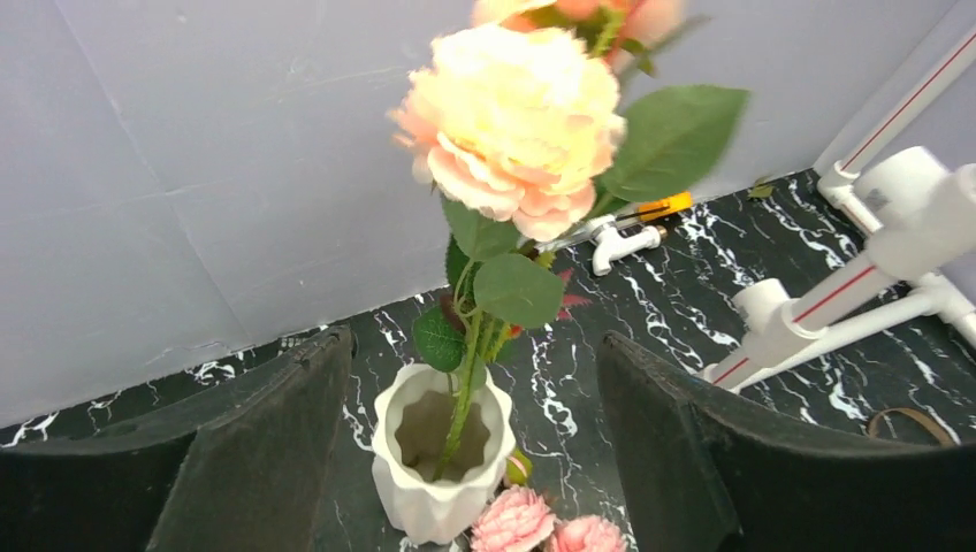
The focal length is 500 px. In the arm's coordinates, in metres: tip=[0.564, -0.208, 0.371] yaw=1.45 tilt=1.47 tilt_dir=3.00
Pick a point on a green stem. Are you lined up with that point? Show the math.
Green stem: at (464, 392)
Spot straight below the gripper: (432, 517)
Gap right in the picture ≈ 0.007 m
Gap up in the picture ≈ 0.024 m
Picture right, in the arm's axes = (cos(yaw), sin(yaw)) = (cos(1.45), sin(1.45)) = (0.121, 0.993)
Picture up, in the arm's axes = (-sin(yaw), cos(yaw)) = (-0.993, 0.121)
Move = gap right × picture right + gap up × picture up = 0.007 × (0.121, 0.993) + 0.024 × (-0.993, 0.121) = (-0.023, 0.010) m
Target = tip + move = (0.564, -0.208) + (-0.023, 0.010) = (0.541, -0.198) m
Length of the move = √((-0.023)² + 0.010²) = 0.025 m
Lined up (within 0.02 m)? 0.025 ≥ 0.02, so no
